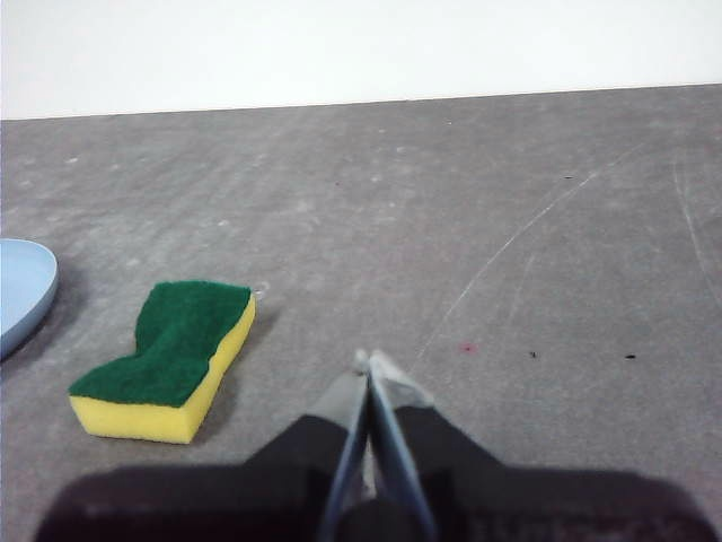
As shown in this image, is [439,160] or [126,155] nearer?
[439,160]

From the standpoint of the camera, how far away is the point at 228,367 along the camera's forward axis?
0.31 meters

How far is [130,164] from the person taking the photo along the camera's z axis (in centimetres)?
62.9

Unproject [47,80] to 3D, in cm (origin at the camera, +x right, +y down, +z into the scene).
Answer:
(-51.8, -30.4, 81.9)

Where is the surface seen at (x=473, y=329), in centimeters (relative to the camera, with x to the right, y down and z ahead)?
(6.6, 3.8, 32.4)

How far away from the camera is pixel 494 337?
0.32 metres

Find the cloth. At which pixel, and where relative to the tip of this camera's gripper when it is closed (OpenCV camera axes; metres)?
[170, 356], offset (-0.105, 0.020, 0.137)

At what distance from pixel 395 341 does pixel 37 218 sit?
16.48 inches

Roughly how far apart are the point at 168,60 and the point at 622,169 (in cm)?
65.4

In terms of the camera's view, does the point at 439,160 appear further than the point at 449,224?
Yes

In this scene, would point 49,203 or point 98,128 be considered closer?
point 49,203

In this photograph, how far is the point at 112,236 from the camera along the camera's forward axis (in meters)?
0.47

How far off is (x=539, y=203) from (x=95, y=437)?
377 millimetres

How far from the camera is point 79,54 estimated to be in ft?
2.59

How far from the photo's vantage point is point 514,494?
0.06 meters

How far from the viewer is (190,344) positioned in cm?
28.4

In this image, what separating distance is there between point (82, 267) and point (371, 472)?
0.34 metres

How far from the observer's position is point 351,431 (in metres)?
0.09
